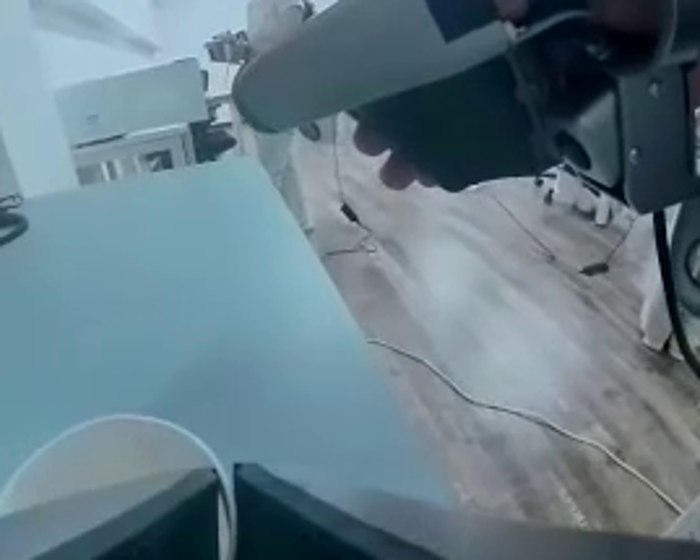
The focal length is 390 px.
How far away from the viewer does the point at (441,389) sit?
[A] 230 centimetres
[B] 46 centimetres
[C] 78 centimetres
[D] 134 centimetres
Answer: D
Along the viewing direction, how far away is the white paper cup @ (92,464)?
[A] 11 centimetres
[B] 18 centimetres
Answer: A
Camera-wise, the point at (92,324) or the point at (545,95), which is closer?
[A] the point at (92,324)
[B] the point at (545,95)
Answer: B
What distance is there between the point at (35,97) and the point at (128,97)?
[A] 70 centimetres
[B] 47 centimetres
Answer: B
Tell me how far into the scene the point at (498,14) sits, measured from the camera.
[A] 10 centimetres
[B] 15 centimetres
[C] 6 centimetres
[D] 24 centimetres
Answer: A
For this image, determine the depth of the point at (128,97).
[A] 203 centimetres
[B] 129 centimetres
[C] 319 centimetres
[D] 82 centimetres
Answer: B
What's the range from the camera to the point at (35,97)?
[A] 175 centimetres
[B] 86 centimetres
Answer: B
